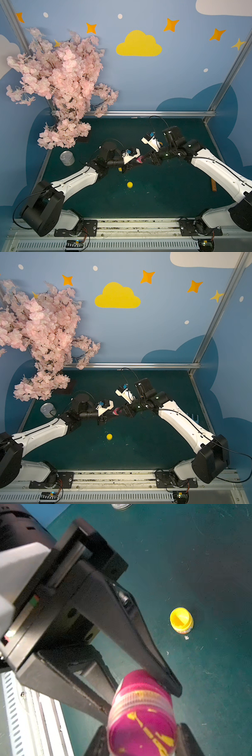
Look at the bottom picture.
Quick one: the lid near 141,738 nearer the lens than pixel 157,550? Yes.
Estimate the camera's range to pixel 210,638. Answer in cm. 30.2 centimeters.
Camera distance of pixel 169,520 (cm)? 40.0 centimeters.
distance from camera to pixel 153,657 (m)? 0.116 meters.
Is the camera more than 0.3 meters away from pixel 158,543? Yes.
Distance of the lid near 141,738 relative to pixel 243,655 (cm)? 24.9 centimeters.
